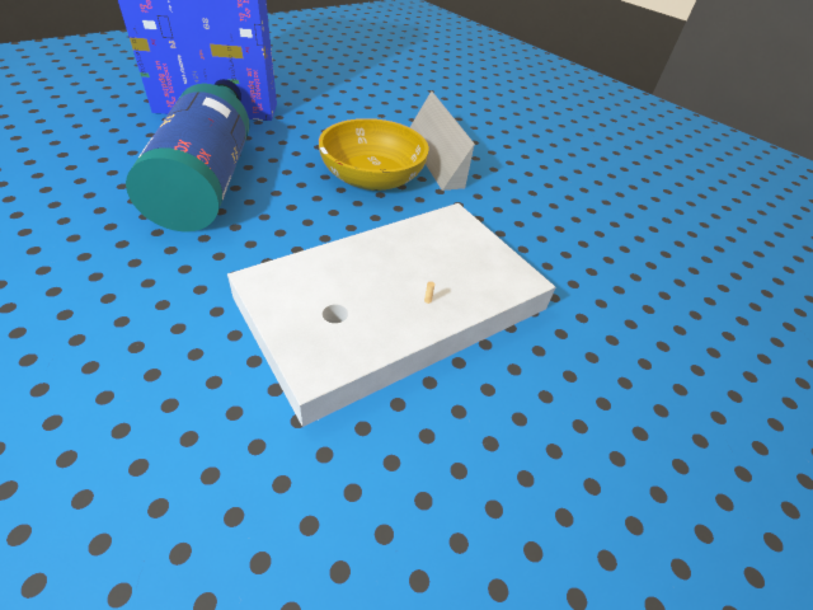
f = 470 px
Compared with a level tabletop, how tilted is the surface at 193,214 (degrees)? 90°
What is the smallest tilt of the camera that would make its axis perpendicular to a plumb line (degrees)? 46°
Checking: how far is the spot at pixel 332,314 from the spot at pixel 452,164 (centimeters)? 22.7 cm
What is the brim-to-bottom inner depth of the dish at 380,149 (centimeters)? 3.0 cm
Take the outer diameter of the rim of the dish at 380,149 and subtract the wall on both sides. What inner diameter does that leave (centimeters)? 10.0 cm
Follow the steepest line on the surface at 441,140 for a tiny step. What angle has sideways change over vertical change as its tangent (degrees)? 27°
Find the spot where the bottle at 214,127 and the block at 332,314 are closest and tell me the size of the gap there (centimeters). 7.7 cm
